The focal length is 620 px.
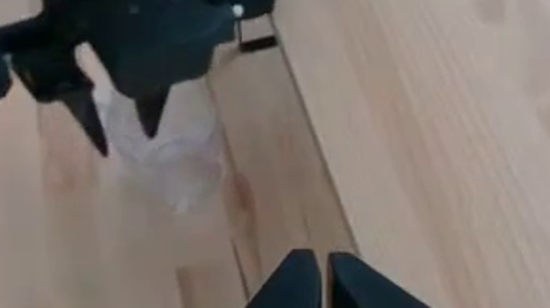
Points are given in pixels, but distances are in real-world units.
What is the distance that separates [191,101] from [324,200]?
13.9 cm

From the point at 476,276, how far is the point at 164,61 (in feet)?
0.564

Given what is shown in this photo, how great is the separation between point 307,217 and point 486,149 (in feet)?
0.568

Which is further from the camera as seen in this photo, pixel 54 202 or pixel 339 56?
pixel 54 202

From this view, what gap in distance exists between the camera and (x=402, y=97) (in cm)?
33.4

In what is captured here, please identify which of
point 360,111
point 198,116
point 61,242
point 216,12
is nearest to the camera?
point 216,12

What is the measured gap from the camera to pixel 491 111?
0.328 m

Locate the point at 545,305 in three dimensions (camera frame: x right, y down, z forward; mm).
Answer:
(122, 68, 277)

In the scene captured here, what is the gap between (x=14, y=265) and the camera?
0.444 m

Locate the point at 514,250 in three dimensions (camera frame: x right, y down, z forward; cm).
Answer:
(11.3, 4.5, 29.0)

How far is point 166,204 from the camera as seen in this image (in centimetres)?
46.6

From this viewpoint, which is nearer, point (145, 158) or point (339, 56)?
point (339, 56)

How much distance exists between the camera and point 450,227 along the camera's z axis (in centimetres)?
29.7

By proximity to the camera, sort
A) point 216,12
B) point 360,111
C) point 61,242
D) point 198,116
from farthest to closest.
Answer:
1. point 198,116
2. point 61,242
3. point 360,111
4. point 216,12

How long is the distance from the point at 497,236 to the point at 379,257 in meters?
0.058

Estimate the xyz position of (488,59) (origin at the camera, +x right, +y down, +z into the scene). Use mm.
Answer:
(119, -52, 346)

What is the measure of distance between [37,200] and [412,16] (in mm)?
304

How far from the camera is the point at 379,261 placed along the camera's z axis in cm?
28.9

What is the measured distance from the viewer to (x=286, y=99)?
512 millimetres

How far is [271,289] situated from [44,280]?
1.292ft

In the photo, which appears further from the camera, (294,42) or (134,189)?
(134,189)

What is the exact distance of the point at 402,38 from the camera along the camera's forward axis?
35.4 cm

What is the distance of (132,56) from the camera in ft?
0.879
